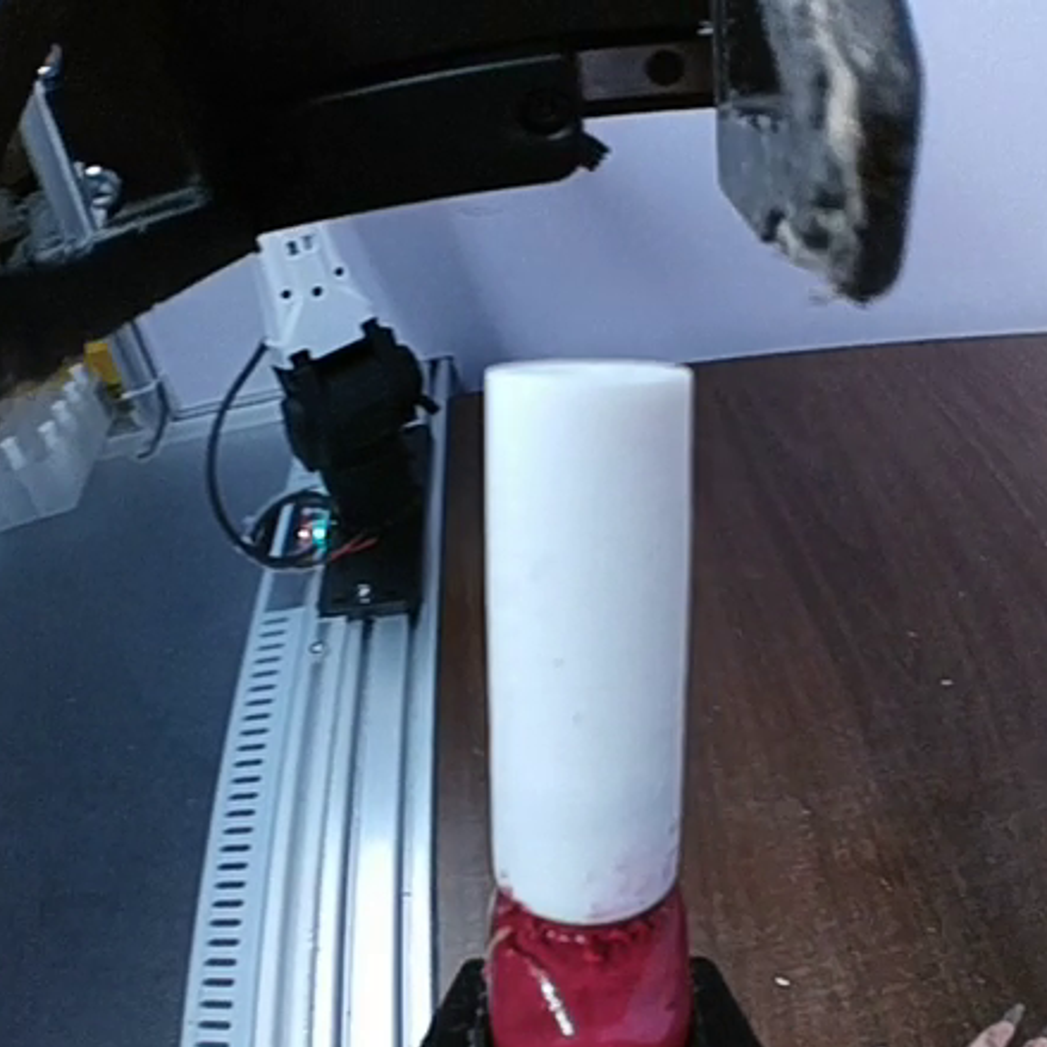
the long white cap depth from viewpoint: 52 mm
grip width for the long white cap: 14 mm
